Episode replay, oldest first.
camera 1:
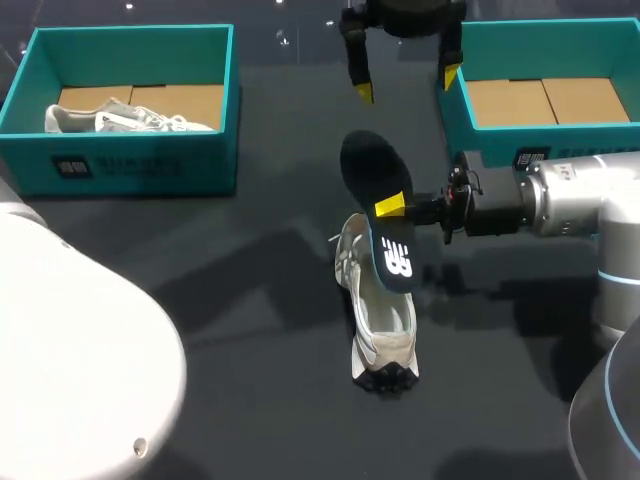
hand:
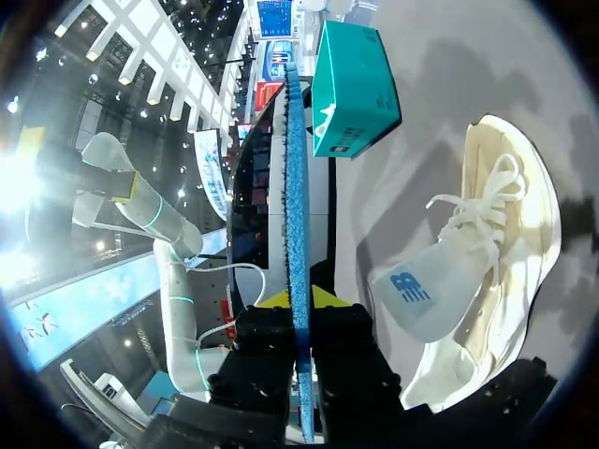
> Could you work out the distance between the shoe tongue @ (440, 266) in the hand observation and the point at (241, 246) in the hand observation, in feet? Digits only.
9.4
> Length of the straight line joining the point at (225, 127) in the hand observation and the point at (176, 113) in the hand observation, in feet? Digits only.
7.2
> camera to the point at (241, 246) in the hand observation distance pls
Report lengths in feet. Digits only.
9.0
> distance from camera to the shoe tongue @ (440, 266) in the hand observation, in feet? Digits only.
0.3
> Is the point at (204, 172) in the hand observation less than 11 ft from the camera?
no
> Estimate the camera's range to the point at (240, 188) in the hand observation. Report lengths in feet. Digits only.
8.9
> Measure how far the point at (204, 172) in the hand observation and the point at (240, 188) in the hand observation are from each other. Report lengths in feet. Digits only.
14.7
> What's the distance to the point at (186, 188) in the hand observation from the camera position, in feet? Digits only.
20.4
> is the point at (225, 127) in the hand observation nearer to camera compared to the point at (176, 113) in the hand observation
no
